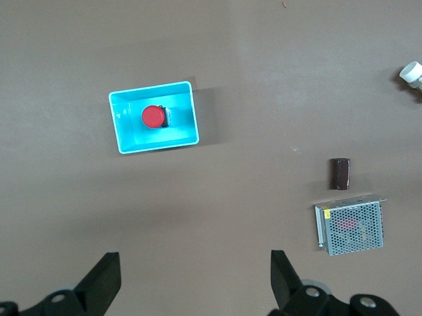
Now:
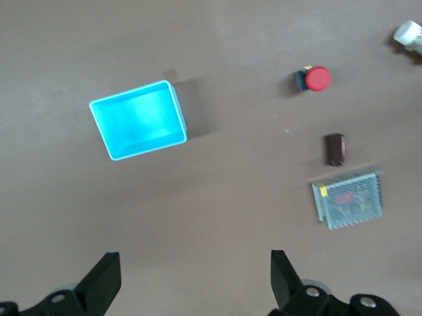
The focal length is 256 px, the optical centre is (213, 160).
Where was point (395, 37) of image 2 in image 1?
[401, 75]
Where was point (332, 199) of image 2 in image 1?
[335, 223]
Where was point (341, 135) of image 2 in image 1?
[348, 160]
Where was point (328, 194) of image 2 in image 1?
[331, 217]
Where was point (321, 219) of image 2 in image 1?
[321, 245]
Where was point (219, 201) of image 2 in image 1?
[220, 214]
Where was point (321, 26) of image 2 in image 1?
[335, 56]
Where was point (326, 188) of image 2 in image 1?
[329, 211]
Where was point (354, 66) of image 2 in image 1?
[362, 96]
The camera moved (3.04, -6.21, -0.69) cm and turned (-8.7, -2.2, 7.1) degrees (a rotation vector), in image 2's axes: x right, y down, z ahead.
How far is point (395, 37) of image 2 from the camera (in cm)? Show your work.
Same point in image 1: (401, 75)
Lens distortion: small
With the camera's turn undone = (401, 75) rotated by (8.7, 2.2, -7.1) degrees = (416, -1)
Shift in y = -1 - 37 = -38 px
Pixels from centre = -1 - 160 = -161 px
Depth = (focal length * move down - pixels from centre * move ahead) / shift = (256 * (-6.21) - (-161) * (-0.69)) / (-38) = (-1589.76 - 111.09) / (-38) = -1700.85 / (-38) = 44.8 cm
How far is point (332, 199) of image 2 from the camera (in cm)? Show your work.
Same point in image 1: (335, 223)
Lens distortion: small
With the camera's turn undone = (335, 223) rotated by (8.7, 2.2, -7.1) degrees = (349, 168)
Shift in y = 168 - 199 = -31 px
Pixels from centre = 168 - 160 = 8 px
Depth = (focal length * move down - pixels from centre * move ahead) / shift = (256 * (-6.21) - 8 * (-0.69)) / (-31) = (-1589.76 - (-5.52)) / (-31) = -1584.24 / (-31) = 51.1 cm
